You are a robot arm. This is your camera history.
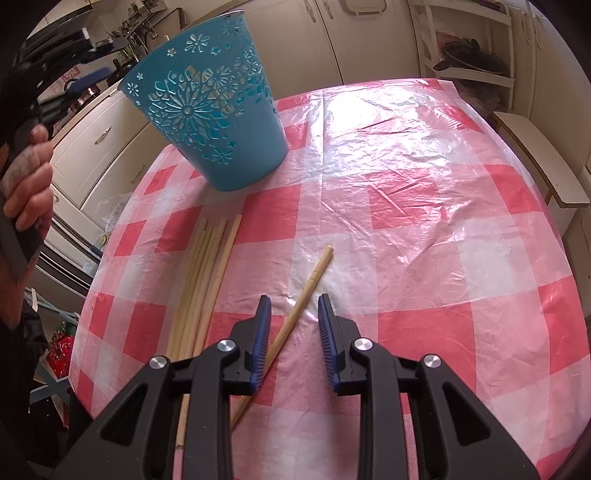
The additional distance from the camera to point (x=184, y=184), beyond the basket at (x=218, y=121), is 119 millimetres.
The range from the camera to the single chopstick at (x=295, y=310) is 131 millimetres.
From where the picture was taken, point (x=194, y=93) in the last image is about 125 millimetres away.
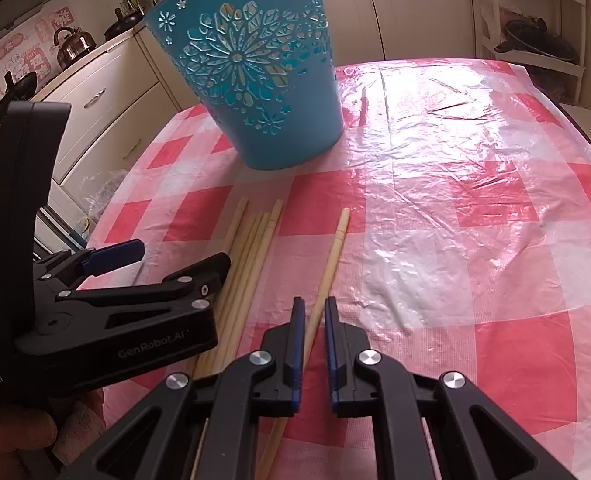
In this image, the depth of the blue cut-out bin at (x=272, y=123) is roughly 176 millimetres.
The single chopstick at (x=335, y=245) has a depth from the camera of 152 millimetres.
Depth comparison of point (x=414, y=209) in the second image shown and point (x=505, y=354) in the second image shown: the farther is point (x=414, y=209) in the second image shown.
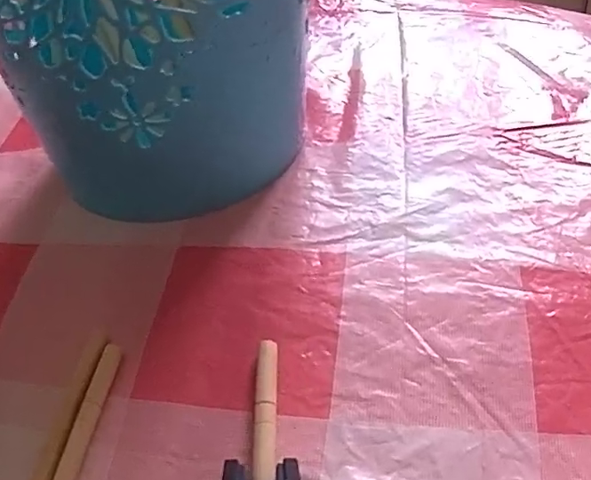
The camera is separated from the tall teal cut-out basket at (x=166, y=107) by 152 millimetres.
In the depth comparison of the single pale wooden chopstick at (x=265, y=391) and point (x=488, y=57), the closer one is the single pale wooden chopstick at (x=265, y=391).
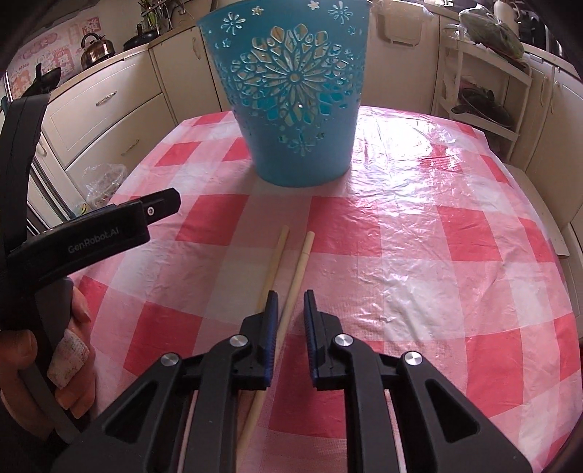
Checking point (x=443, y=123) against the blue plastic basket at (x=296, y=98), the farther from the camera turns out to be point (x=443, y=123).
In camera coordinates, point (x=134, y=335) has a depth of 122 millimetres.
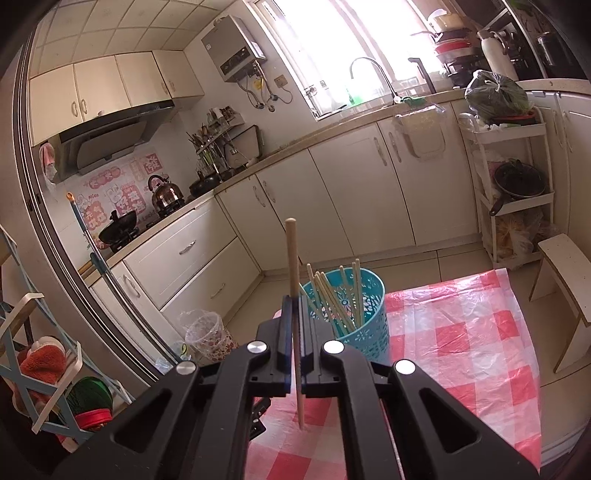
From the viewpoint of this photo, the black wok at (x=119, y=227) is 1016 millimetres away.
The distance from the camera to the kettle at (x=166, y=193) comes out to 1385 millimetres.
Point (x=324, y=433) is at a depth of 246 millimetres.
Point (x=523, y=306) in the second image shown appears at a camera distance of 90 millimetres.
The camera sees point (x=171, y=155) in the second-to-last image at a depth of 264 millimetres.
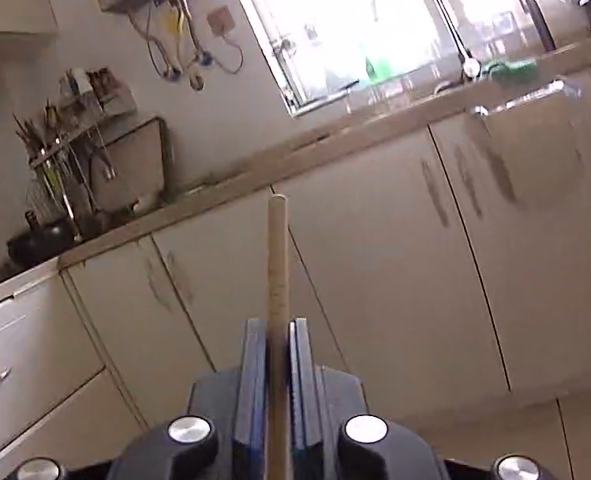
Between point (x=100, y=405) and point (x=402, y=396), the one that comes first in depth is point (x=402, y=396).
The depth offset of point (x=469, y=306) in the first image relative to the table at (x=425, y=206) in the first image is -45 millimetres.
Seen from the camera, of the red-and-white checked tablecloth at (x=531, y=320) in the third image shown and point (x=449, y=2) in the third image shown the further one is point (x=449, y=2) in the third image shown.
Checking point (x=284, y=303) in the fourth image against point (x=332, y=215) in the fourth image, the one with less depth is point (x=284, y=303) in the fourth image.
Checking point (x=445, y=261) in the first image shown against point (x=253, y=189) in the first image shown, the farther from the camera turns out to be point (x=253, y=189) in the first image shown.
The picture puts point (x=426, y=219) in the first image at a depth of 134 millimetres.
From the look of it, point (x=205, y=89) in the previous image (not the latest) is 1570 millimetres from the camera.
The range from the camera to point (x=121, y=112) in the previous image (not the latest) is 910 millimetres.
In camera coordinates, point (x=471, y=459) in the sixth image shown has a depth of 996 millimetres.
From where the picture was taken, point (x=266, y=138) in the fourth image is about 157 millimetres away.
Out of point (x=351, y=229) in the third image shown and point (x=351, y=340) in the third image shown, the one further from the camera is point (x=351, y=229) in the third image shown.
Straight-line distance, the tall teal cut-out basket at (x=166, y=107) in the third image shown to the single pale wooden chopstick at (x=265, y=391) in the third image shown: 85 millimetres.
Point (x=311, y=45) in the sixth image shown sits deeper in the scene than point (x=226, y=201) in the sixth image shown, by 416 millimetres.
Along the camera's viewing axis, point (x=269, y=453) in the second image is 94 millimetres out.
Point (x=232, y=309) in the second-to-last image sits 1442 millimetres from the camera.
